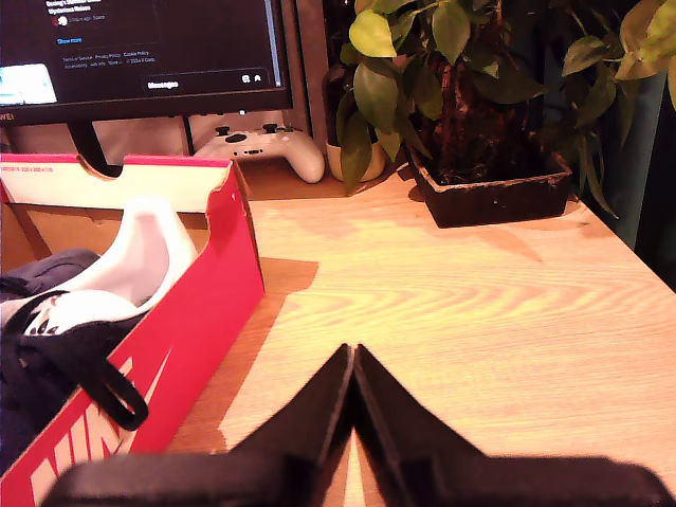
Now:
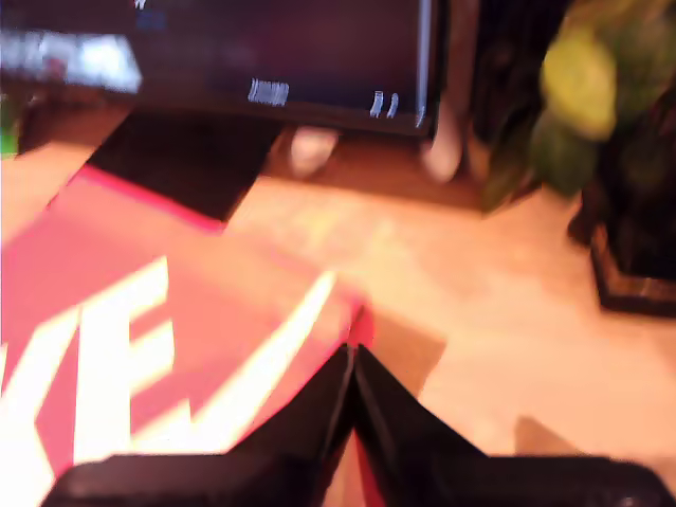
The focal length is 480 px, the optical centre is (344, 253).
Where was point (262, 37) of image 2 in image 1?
[154, 43]
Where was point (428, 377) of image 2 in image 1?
[315, 278]
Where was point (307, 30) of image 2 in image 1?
[186, 32]
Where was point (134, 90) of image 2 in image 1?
[46, 110]
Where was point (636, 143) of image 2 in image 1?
[420, 84]
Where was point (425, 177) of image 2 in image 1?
[299, 183]
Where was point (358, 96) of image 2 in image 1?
[230, 83]
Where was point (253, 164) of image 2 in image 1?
hidden
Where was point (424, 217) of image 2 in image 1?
[301, 203]
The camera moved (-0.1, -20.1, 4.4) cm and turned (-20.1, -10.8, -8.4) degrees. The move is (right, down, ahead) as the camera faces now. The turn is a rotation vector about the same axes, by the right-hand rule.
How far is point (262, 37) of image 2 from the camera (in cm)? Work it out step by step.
Match in image 1: (154, 43)
Lens distortion: small
With the camera's turn undone = (154, 43) rotated by (20.1, 10.8, 8.4) degrees = (270, -211)
Parallax in y = -211 - 37 = -248 px
Pixels from centre = -211 - 253 = -464 px
Depth = (focal length * move down - pixels from centre * move ahead) / parallax = (480 * (-20.1) - (-464) * 4.4) / (-248) = (-9648 - (-2041.6)) / (-248) = -7606.4 / (-248) = 30.7 cm
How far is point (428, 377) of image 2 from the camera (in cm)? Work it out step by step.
Match in image 1: (315, 278)
Lens distortion: small
With the camera's turn undone = (315, 278) rotated by (20.1, 10.8, 8.4) degrees = (417, 107)
Parallax in y = 107 - 377 = -270 px
Pixels from centre = 107 - 253 = -146 px
Depth = (focal length * move down - pixels from centre * move ahead) / parallax = (480 * (-20.1) - (-146) * 4.4) / (-270) = (-9648 - (-642.4)) / (-270) = -9005.6 / (-270) = 33.4 cm
